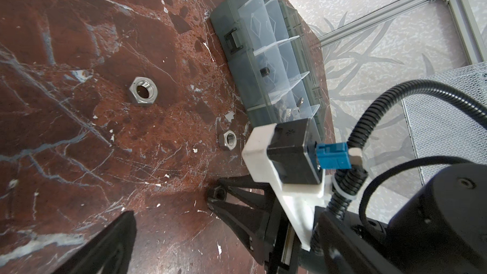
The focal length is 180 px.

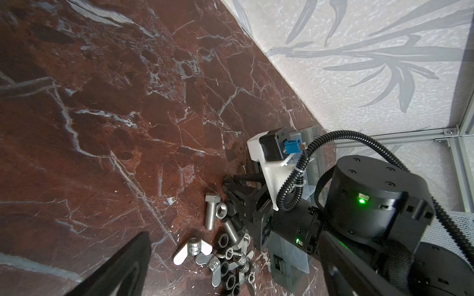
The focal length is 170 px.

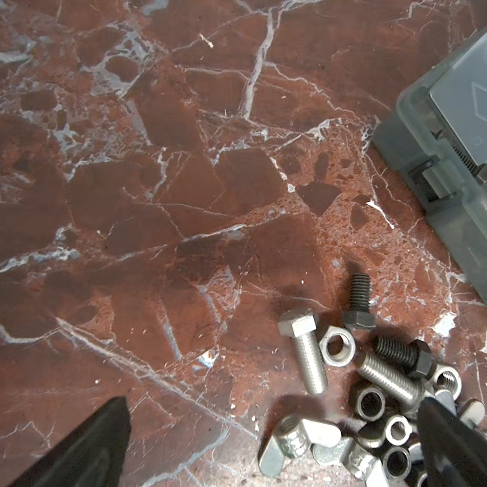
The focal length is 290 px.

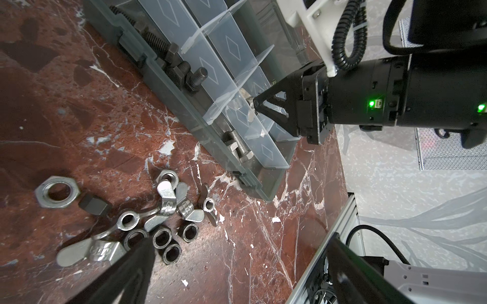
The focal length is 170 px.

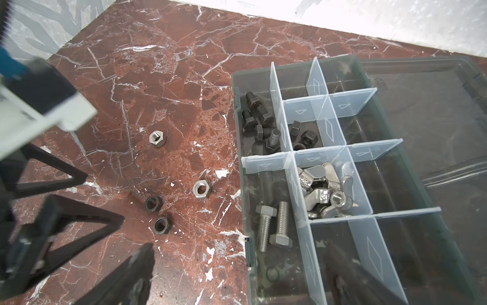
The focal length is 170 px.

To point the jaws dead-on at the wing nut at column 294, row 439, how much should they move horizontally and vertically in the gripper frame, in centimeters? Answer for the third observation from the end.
right by 1.2 / down by 8.4
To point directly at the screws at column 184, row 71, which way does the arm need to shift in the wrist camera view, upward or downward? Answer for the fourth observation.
up
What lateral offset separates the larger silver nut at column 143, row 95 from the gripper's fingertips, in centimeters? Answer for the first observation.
left by 8.3
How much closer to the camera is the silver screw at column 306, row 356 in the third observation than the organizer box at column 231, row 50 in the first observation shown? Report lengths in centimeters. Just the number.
8.4
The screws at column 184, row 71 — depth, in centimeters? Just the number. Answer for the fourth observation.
21.5
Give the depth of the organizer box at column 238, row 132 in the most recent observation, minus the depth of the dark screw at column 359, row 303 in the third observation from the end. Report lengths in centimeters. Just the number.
4.2
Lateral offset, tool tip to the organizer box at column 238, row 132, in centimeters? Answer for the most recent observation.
right by 0.5
